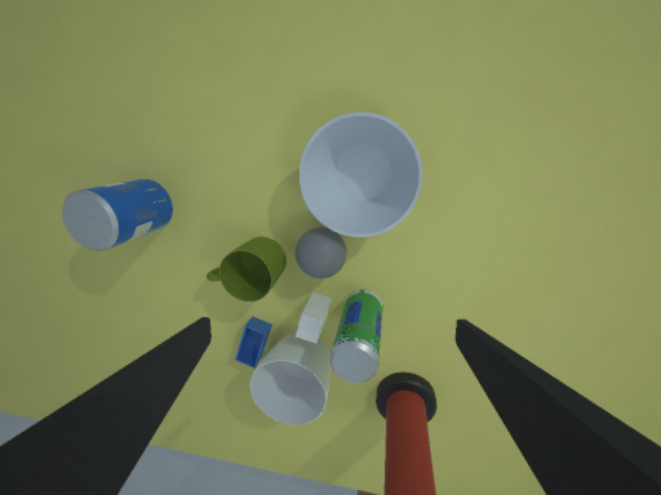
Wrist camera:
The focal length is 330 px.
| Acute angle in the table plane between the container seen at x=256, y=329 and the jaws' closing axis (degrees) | 71 deg |
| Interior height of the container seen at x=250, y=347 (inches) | 0.9 in |
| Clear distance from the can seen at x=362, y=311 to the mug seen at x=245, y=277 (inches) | 3.8 in |
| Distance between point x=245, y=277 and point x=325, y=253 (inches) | 5.8 in |
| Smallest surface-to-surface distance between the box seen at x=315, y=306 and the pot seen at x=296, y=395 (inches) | 1.0 in |
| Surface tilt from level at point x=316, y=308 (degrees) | 90 deg |
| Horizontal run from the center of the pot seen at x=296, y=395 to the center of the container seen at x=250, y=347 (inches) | 3.1 in |
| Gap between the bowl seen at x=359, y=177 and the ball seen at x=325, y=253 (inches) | 0.6 in |
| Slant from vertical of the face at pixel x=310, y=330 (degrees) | 90 deg |
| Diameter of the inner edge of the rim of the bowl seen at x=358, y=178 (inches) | 5.0 in |
